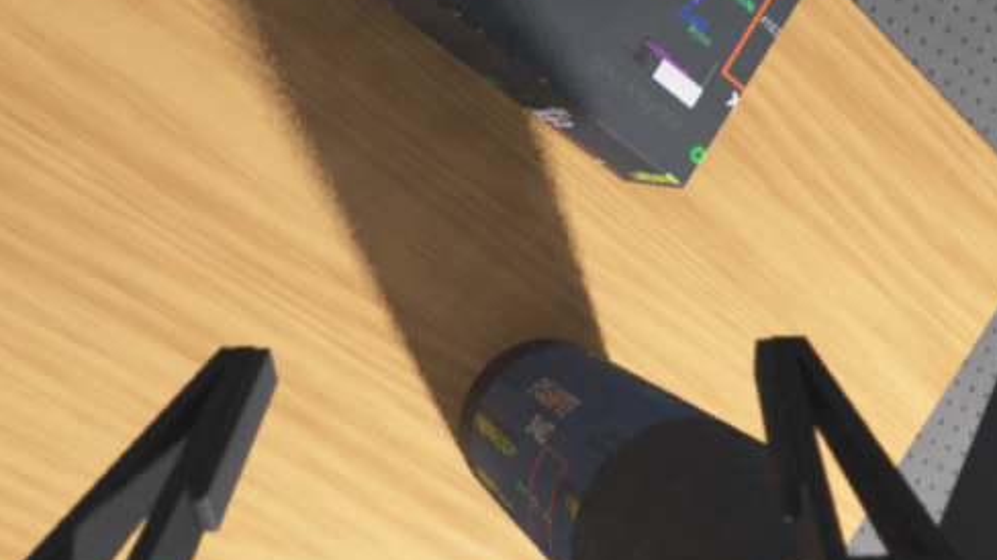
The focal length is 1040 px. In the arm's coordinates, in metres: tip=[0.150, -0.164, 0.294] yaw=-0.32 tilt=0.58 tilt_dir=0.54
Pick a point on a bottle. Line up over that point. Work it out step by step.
Bottle: pixel (648, 511)
Going straight down, the gripper lands at: (275, 198)
Error right in the picture ~ 0.061 m
Error up in the picture ~ -0.064 m
Picture right, in the arm's axes = (cos(yaw), sin(yaw)) = (cos(-0.32), sin(-0.32)) = (0.949, -0.315)
Picture up, in the arm's axes = (-sin(yaw), cos(yaw)) = (0.315, 0.949)
Move = error right * picture right + error up * picture up = 0.061 * (0.949, -0.315) + (-0.064) * (0.315, 0.949) = (0.038, -0.080) m
Goal = tip + move = (0.150, -0.164) + (0.038, -0.080) = (0.188, -0.244) m
Distance to move = sqrt(0.038**2 + (-0.080)**2) = 0.089 m
Lined up before the move (within 0.02 m)? 0.089 >= 0.02, so no
